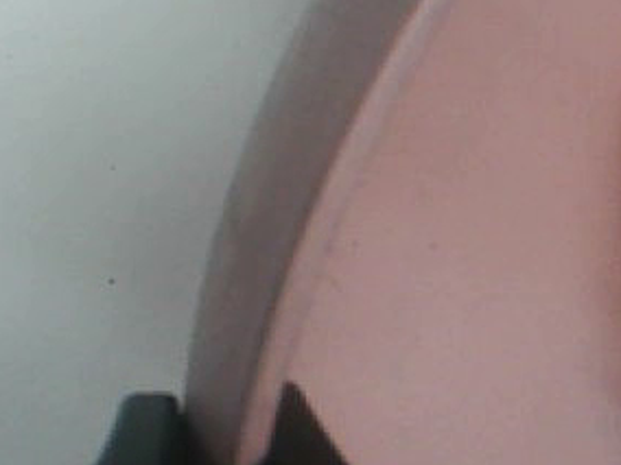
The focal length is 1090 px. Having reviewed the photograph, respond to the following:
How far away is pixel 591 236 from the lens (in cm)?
14.8

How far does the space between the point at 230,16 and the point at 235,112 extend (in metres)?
0.021

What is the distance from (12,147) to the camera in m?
0.205

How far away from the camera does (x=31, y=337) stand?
0.218m

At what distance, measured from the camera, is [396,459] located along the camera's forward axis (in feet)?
0.452

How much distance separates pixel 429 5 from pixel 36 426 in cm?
16.4

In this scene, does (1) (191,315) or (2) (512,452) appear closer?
(2) (512,452)

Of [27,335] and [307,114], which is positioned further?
[27,335]

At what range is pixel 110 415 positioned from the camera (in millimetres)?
235

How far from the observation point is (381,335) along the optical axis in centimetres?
13.0

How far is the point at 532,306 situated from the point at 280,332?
61 millimetres

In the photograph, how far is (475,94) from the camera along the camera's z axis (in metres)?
0.127

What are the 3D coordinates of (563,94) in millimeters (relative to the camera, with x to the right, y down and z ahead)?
(30, -17, 136)

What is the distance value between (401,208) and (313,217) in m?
0.039

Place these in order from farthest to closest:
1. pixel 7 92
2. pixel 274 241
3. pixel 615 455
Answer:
1. pixel 7 92
2. pixel 615 455
3. pixel 274 241

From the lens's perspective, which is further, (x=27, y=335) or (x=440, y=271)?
(x=27, y=335)

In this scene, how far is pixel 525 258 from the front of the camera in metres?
0.142

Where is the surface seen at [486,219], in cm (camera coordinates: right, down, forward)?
(2.1, -0.2, 13.5)

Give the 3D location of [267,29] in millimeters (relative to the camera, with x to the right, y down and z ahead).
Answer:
(-9, -44, 234)

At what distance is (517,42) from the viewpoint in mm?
128

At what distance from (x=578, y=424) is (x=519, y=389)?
0.044 feet

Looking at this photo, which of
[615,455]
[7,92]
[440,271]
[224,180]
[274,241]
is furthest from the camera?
[224,180]

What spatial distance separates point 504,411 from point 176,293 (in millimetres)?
105
